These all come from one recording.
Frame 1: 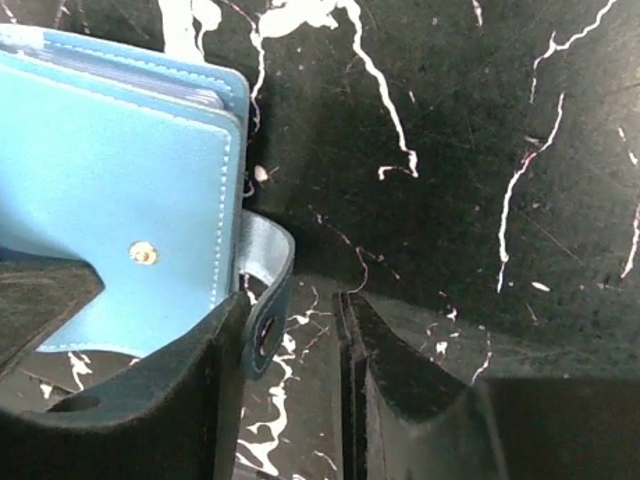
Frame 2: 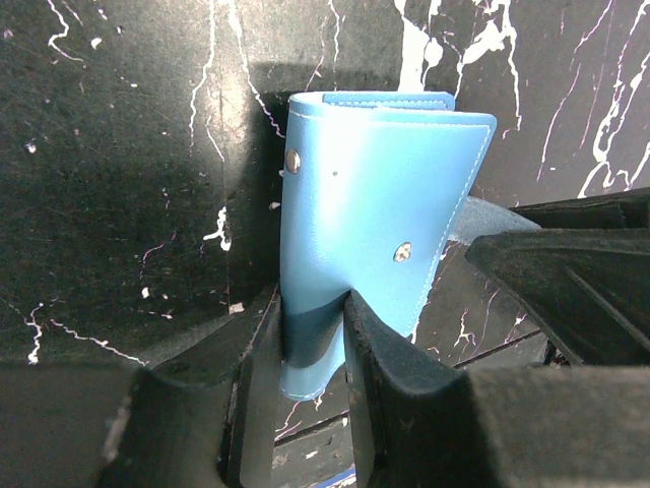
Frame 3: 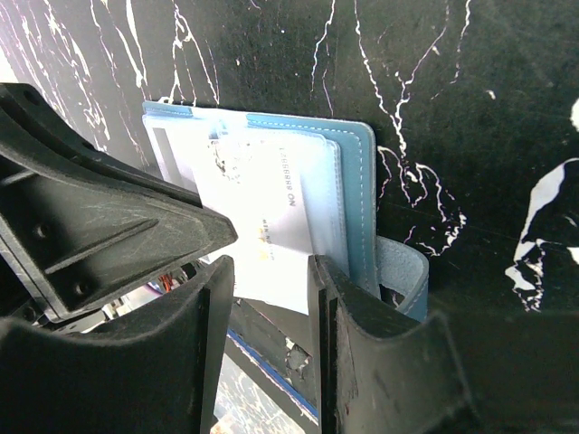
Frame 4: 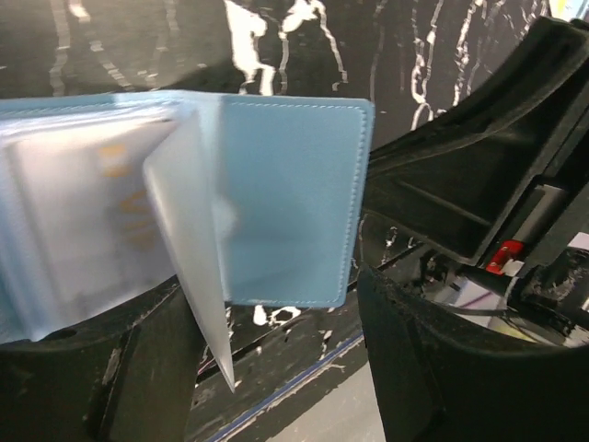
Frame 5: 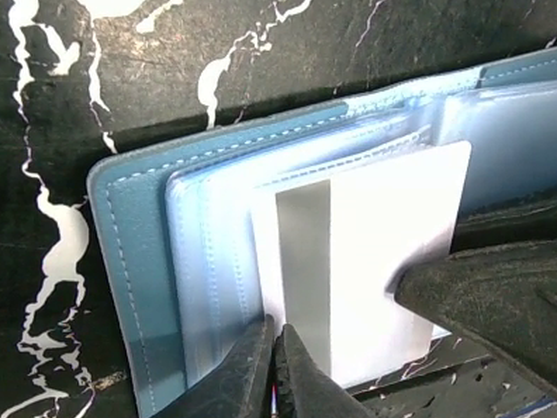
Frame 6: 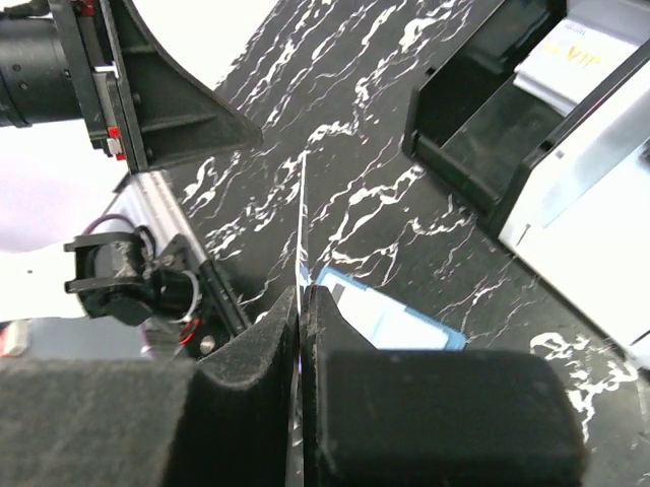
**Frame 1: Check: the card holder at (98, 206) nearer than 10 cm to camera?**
no

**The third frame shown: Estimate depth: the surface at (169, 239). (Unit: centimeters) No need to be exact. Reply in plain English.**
The surface at (169, 239) lies at roughly 16 cm from the camera.

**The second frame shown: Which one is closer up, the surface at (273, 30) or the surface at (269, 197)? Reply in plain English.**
In the depth comparison of the surface at (273, 30) and the surface at (269, 197), the closer one is the surface at (273, 30).

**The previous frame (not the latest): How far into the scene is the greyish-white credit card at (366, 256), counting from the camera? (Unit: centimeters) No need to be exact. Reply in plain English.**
Measured from the camera, the greyish-white credit card at (366, 256) is 14 cm away.

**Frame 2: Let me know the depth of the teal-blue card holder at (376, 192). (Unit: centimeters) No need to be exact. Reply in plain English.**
The image puts the teal-blue card holder at (376, 192) at a depth of 12 cm.

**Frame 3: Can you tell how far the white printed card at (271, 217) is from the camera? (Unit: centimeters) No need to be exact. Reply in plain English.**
The z-distance from the camera to the white printed card at (271, 217) is 15 cm.

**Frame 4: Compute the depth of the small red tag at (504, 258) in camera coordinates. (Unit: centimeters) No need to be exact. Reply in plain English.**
Relative to the camera, the small red tag at (504, 258) sits at a depth of 16 cm.

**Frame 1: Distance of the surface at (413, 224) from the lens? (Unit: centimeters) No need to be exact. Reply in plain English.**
The camera is separated from the surface at (413, 224) by 14 cm.

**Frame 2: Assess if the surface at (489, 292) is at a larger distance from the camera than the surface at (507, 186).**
yes

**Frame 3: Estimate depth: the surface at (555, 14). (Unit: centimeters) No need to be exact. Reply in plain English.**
Seen from the camera, the surface at (555, 14) lies at a depth of 7 cm.

